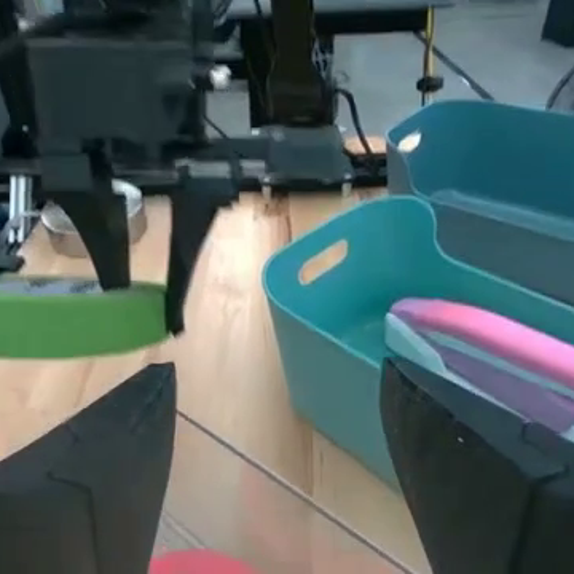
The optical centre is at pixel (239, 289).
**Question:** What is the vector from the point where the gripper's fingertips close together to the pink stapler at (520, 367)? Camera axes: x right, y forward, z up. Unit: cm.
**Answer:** (18.4, 24.0, -3.4)

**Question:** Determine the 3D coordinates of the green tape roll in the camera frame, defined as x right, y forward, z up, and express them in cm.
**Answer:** (-9.6, 21.3, -1.1)

